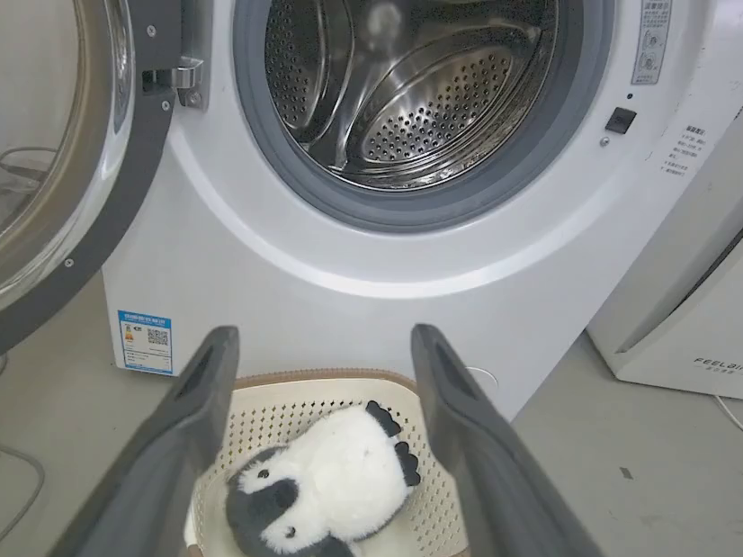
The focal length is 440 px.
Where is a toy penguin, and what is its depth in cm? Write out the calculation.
Pixel: (319, 491)
Opposite edges: (245, 553), (416, 460)
Span in the image = √((416 - 245)² + (553 - 460)²) = 195 px
True span ≈ 21.0 cm
Depth = focal length · true span / span in the image = 440 · 21.0 / 195 = 47.4 cm
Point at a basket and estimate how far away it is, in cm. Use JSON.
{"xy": [267, 401], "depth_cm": 52.8}
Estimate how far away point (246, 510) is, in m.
0.462
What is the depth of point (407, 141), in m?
0.803
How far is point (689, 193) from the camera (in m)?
0.755
